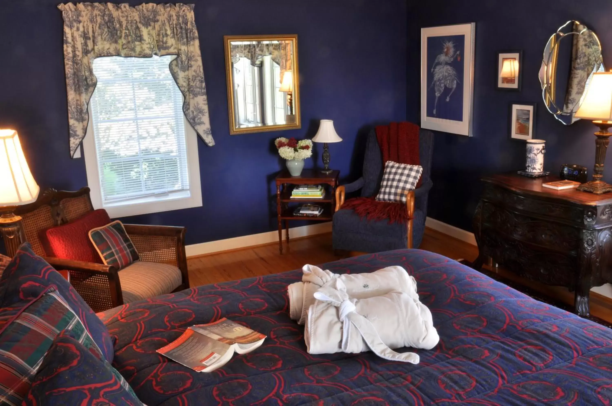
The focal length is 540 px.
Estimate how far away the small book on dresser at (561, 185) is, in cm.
356.8
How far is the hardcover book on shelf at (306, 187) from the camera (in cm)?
483.6
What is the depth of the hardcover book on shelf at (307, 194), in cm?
477.7
